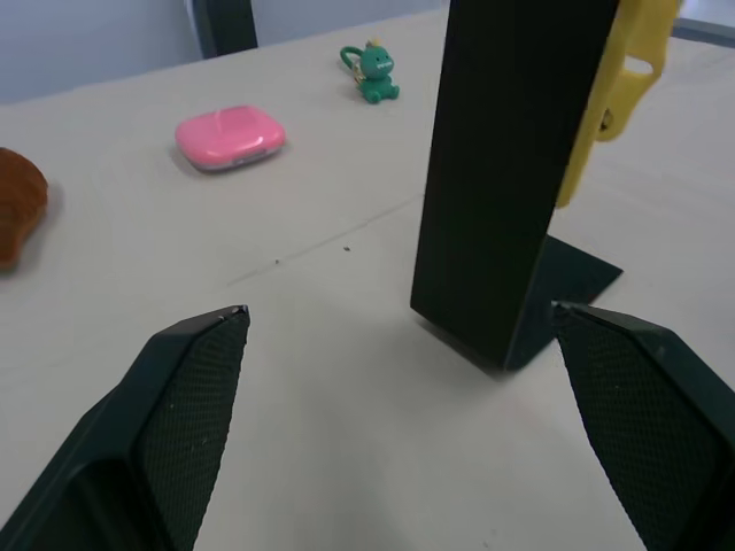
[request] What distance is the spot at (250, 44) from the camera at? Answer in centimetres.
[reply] 71.6 centimetres
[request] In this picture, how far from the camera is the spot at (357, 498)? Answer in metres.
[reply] 0.157 metres
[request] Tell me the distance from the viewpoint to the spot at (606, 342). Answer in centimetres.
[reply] 8.0 centimetres
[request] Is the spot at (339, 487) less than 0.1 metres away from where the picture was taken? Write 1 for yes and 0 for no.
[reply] 0
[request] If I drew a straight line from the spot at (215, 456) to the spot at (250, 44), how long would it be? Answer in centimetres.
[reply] 76.7 centimetres
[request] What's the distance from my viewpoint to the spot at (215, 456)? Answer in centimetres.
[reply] 8.1 centimetres
